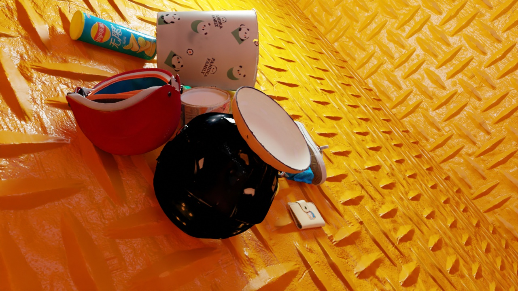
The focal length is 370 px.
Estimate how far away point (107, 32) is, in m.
0.929
